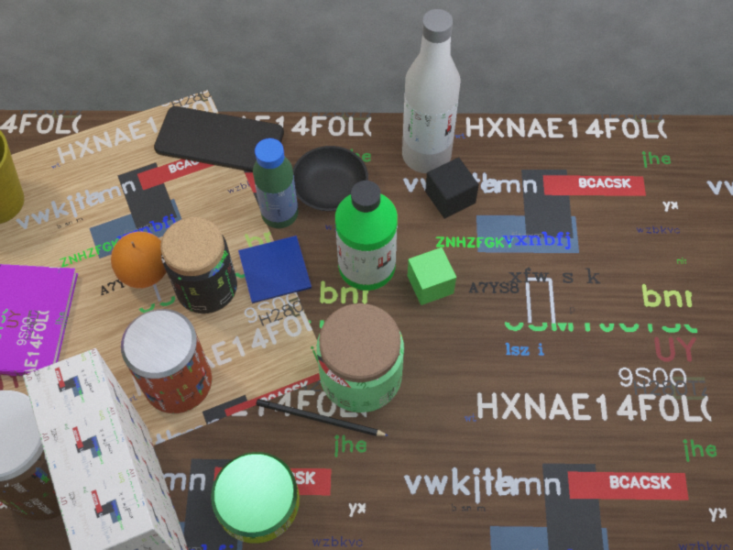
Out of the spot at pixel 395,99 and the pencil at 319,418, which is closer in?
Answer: Of the spot at pixel 395,99 and the pencil at 319,418, the lower depth value goes to the pencil at 319,418.
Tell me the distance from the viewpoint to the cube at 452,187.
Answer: The distance from the camera to the cube at 452,187 is 109.5 centimeters.
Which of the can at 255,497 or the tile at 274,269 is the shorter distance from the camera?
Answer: In this photo, of the can at 255,497 and the tile at 274,269, the one closer to the camera is the can.
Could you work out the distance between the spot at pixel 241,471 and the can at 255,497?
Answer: The distance of the spot at pixel 241,471 from the can at 255,497 is about 3.0 centimeters.
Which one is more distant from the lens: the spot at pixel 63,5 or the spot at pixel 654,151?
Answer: Of the spot at pixel 63,5 and the spot at pixel 654,151, the camera is farther from the spot at pixel 63,5.
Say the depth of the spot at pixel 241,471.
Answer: The estimated depth of the spot at pixel 241,471 from the camera is 95.3 centimeters.
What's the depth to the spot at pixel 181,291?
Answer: From the viewpoint of this photo, the spot at pixel 181,291 is 102.4 centimeters away.
